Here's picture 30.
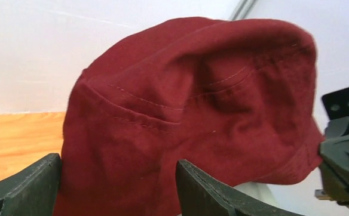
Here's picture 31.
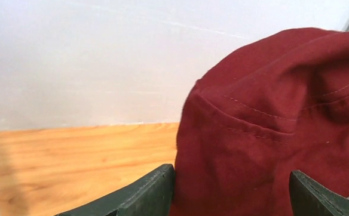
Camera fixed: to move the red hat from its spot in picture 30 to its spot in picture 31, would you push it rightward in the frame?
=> yes
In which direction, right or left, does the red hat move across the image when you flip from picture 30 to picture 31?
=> right
